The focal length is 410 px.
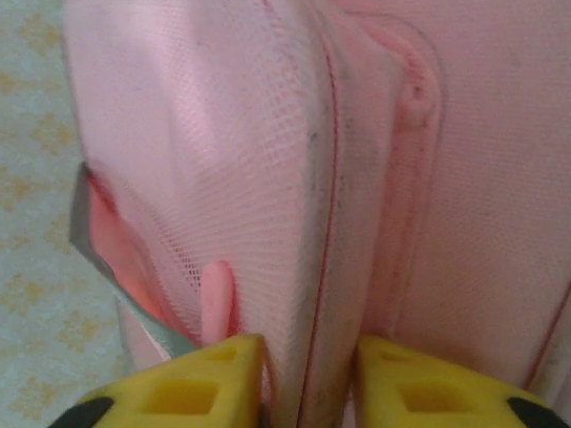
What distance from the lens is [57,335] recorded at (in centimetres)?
59.2

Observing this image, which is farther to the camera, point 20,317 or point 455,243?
point 20,317

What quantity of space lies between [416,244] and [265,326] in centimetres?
3.4

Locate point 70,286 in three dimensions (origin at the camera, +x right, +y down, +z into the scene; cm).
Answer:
(-30.6, 10.4, 60.5)

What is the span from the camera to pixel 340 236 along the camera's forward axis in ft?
0.239

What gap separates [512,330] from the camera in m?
0.074

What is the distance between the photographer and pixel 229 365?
0.077 metres

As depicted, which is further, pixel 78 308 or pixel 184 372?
pixel 78 308

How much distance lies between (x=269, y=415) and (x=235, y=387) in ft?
0.056

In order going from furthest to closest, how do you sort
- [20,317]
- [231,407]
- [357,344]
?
1. [20,317]
2. [357,344]
3. [231,407]

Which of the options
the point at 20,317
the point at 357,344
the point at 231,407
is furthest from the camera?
the point at 20,317

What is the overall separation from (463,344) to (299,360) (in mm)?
33

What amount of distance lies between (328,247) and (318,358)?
0.071ft

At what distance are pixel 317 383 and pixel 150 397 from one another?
0.098 feet

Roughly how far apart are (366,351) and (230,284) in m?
0.035

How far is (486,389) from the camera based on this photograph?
6.5 centimetres

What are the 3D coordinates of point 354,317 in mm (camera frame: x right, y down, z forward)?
(13, 20, 79)

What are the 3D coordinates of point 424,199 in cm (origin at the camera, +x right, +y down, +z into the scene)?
(2.7, -0.3, 7.9)

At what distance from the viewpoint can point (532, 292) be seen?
0.070 metres

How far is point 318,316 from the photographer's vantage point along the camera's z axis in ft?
0.248

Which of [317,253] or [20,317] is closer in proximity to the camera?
[317,253]

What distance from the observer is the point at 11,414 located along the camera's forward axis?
56.0cm

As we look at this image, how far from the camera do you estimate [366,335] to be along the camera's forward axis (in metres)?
0.088
